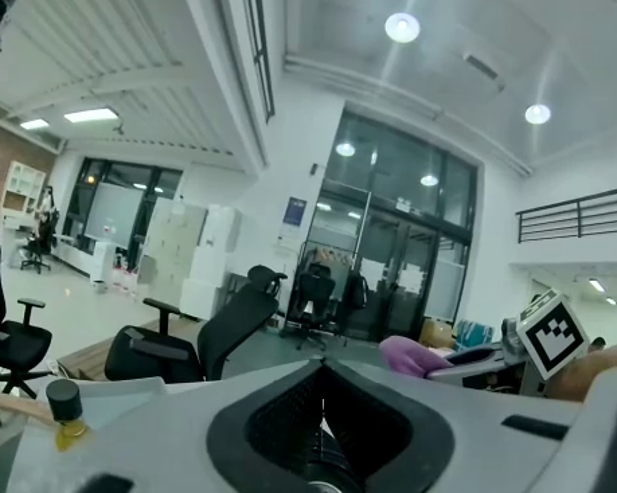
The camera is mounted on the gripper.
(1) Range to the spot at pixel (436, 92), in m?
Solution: 3.058 metres
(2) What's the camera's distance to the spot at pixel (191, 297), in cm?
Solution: 260.1 centimetres
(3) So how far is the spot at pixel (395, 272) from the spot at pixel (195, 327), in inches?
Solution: 135.4 inches
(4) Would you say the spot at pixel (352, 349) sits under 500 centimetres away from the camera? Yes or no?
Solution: yes
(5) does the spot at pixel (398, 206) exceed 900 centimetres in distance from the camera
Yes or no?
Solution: no
